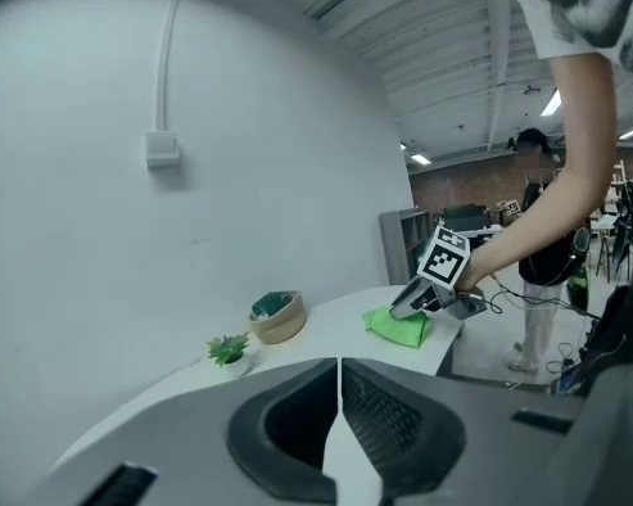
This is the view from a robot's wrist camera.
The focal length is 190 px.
What's the distance between point (325,312) and the cloth @ (394,326)?
Approximately 28.2cm
Estimate depth: the cloth @ (394,326).
Approximately 37.9cm
For point (451,271) and point (343,149), whose distance to the camera is larger?
Point (343,149)
Of point (462,230) and point (208,114), which lies nearer to the camera?
Point (208,114)
